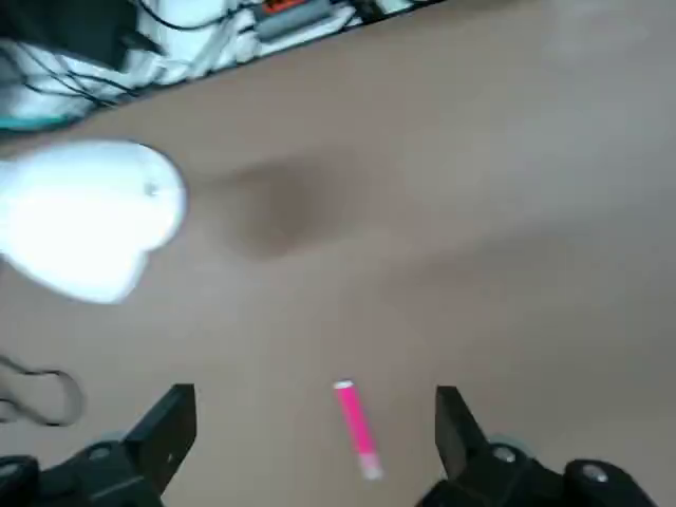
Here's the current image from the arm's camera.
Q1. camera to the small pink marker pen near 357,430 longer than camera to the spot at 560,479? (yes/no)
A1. Yes

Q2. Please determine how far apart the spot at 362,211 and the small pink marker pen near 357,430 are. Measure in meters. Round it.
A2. 0.28 m

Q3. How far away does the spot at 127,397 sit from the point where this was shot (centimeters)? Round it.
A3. 54 cm

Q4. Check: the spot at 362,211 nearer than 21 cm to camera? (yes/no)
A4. No

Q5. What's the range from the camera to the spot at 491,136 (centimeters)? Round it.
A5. 51 cm

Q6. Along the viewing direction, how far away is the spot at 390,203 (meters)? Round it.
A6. 0.52 m

